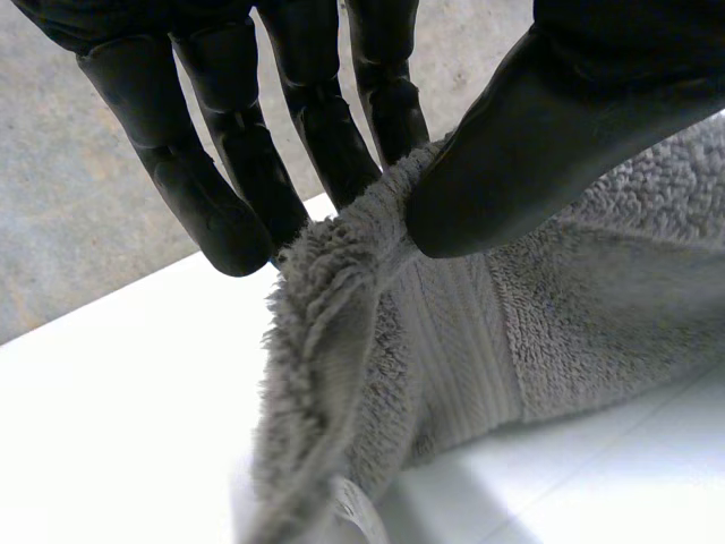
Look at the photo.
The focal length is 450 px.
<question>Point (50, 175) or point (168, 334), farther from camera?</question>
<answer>Point (50, 175)</answer>
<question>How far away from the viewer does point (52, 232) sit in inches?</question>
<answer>21.4 in</answer>
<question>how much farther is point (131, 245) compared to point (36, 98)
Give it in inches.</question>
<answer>3.4 in</answer>
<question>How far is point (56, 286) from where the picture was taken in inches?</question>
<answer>22.1 in</answer>
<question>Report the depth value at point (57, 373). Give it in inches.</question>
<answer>16.9 in</answer>
